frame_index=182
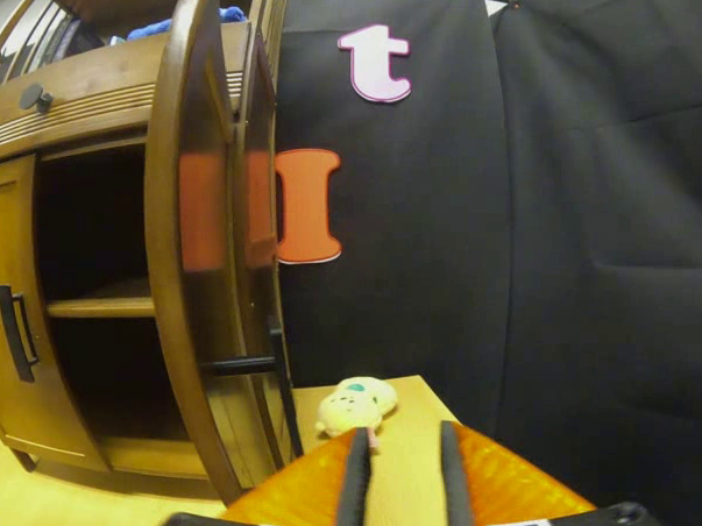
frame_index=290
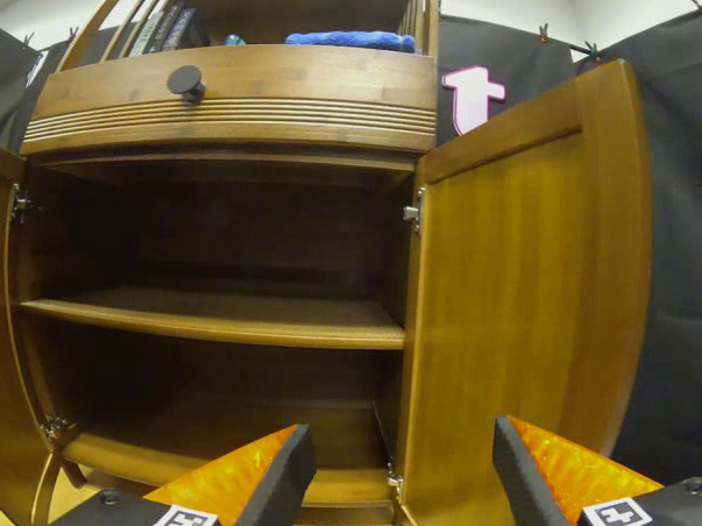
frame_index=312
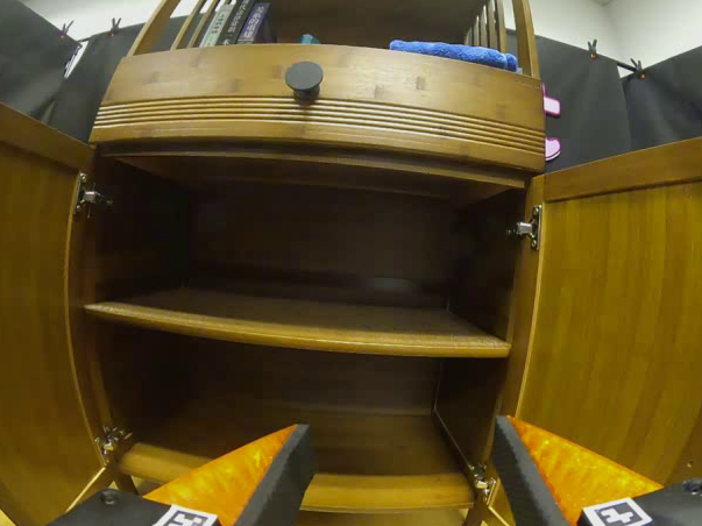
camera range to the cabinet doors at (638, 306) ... 22.5 centimetres
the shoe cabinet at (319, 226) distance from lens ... 77.0 centimetres
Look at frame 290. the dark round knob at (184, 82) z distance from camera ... 31.9 centimetres
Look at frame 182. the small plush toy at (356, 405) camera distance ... 75.3 centimetres
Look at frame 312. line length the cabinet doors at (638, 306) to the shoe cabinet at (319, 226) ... 62.9 centimetres
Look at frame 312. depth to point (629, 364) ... 22.5 centimetres
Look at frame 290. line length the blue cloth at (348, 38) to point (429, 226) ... 31.0 centimetres
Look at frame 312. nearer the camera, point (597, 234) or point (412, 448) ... Point (597, 234)
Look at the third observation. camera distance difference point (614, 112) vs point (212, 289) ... 27.6 centimetres
